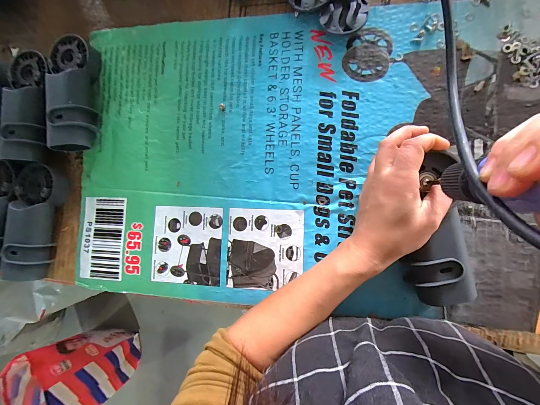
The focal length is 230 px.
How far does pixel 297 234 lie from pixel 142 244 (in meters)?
0.220

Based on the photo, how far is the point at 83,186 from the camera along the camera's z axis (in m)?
0.354

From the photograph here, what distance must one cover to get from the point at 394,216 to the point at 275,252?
0.146 m

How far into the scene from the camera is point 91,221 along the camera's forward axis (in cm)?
34.5

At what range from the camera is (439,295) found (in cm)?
24.3

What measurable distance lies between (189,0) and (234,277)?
0.393 meters

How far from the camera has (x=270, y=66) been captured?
1.021 feet

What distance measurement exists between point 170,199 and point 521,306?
0.444 m

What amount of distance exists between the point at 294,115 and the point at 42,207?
0.383 m

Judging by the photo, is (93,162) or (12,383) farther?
(12,383)

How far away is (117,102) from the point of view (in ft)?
1.142

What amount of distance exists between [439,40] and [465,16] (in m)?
0.040

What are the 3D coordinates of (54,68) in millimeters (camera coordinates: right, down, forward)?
(-305, -190, 333)

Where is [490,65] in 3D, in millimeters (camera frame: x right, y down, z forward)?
(256, -158, 272)

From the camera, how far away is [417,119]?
28.3 cm

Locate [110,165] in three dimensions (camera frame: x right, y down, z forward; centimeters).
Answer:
(-23.7, -5.5, 34.9)

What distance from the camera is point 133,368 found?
106.1 centimetres

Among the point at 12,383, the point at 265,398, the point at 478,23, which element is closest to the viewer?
the point at 265,398

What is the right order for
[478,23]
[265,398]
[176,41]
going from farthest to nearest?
[176,41] > [478,23] > [265,398]

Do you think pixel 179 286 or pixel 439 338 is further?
pixel 179 286

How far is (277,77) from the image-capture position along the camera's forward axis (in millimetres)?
308

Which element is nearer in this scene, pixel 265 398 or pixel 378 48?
pixel 265 398

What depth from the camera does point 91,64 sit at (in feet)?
1.113
